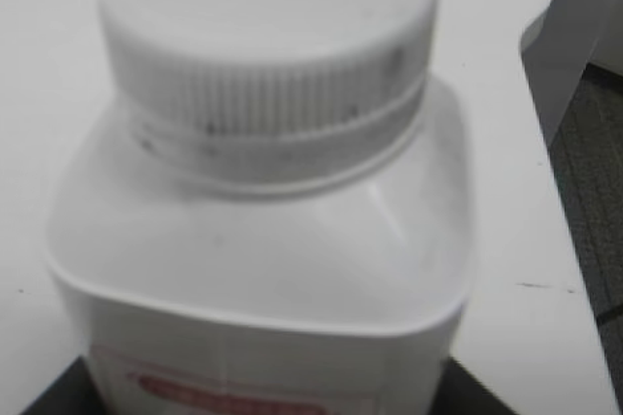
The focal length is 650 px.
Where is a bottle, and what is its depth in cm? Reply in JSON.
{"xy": [262, 401], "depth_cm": 8.5}
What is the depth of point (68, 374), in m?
0.107
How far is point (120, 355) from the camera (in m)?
0.088
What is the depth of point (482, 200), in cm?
20.8
